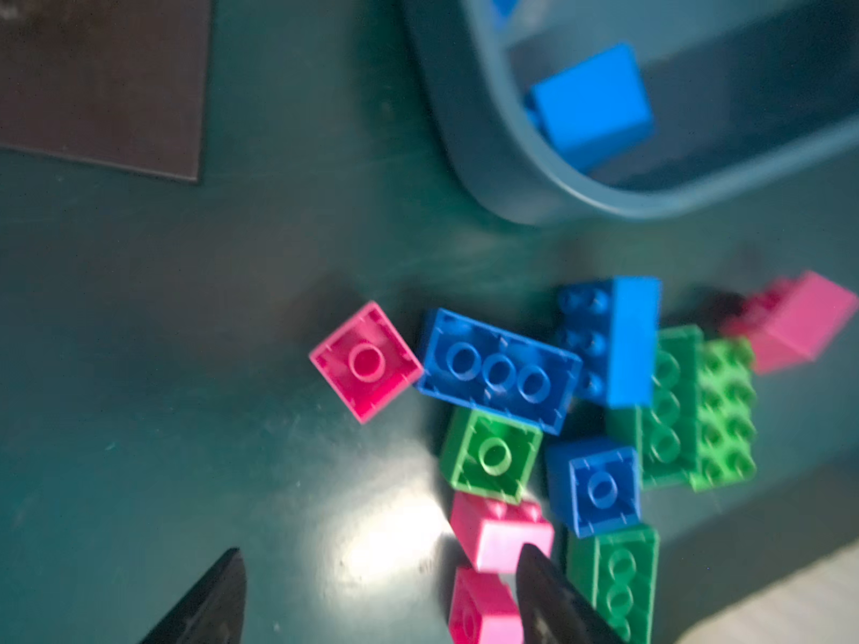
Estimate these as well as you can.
Which way should a virtual pan shift the view, left or right, so that the small blue brick near (x=610, y=323) drifts toward the centre?
a. right
b. left
Answer: a
Does a rightward nudge carry the small blue brick near (x=610, y=323) away from the centre or toward the centre of the image?
a. away from the centre
b. toward the centre
Answer: a
Which word, left or right, makes 'the small pink brick near (x=485, y=620) is not to the ___ of the gripper' true from the camera's view?
a. right
b. left
Answer: b
